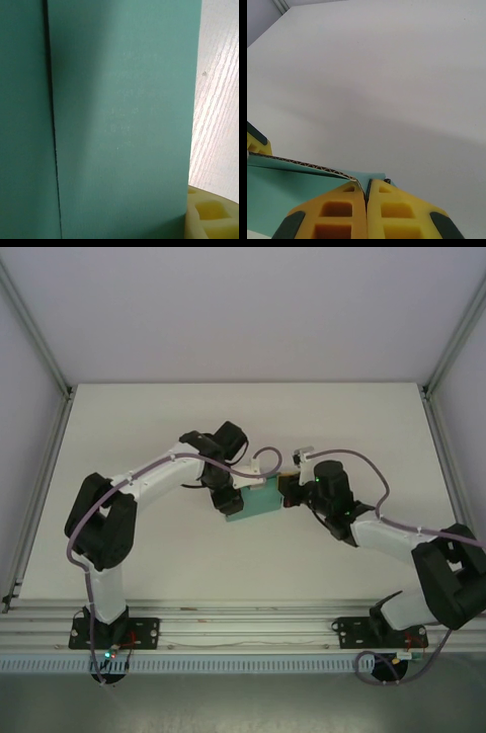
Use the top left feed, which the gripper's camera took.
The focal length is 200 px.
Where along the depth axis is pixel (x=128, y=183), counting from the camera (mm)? It's about 61 millimeters away.
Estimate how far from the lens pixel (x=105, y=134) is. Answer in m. 0.057 meters.
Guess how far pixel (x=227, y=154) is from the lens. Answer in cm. Approximately 16.6 centimeters.
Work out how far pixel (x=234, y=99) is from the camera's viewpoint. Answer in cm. Depth: 15.7 centimeters.
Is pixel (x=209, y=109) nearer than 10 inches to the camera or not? yes
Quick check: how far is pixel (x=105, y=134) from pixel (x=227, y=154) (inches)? About 5.8 inches.
